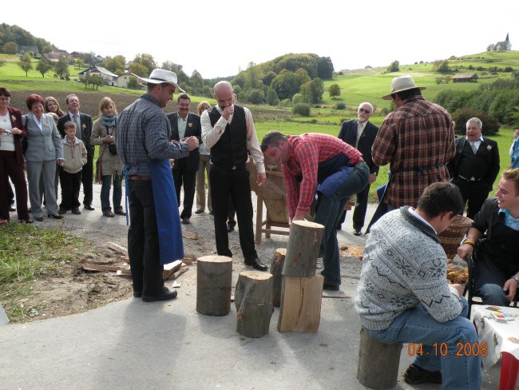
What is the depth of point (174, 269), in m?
5.277
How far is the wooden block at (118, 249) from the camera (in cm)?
625.4
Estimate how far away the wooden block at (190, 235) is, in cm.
703.7
